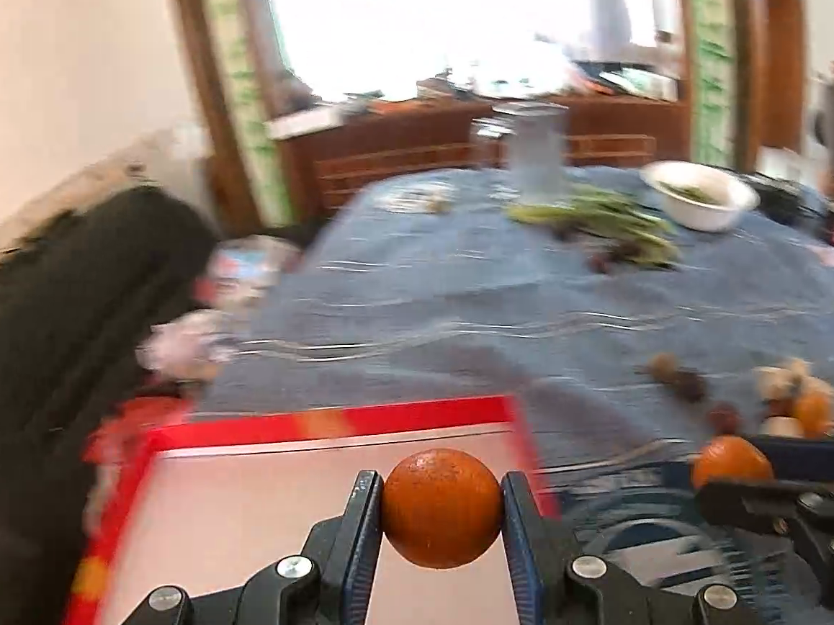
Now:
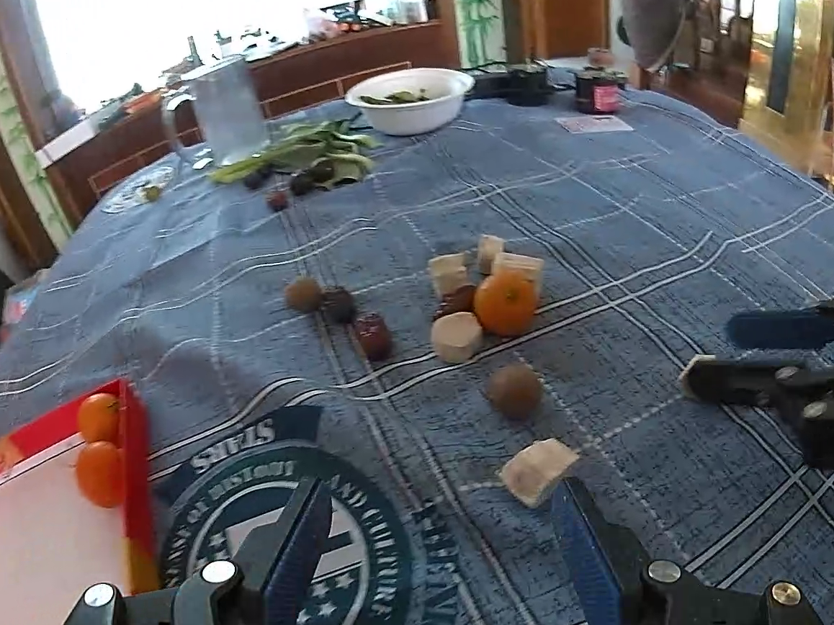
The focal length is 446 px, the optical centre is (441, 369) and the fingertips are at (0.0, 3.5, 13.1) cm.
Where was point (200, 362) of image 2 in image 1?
[573, 400]
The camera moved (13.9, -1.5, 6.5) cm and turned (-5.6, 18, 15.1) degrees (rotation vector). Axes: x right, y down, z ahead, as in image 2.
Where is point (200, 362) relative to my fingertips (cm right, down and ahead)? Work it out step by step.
Same point in image 1: (573, 400)
Lens distortion: too large to triangulate
Depth by eye ≈ 23.3 cm
Right of the camera ≈ -14.1 cm
Down from the camera ≈ -0.4 cm
From the fingertips = (right, down, depth) − fingertips = (-14.1, -0.4, 23.3) − (0.0, 3.5, 13.1) = (-14.1, -3.9, 10.2) cm
Would the fingertips close on that exact spot? no
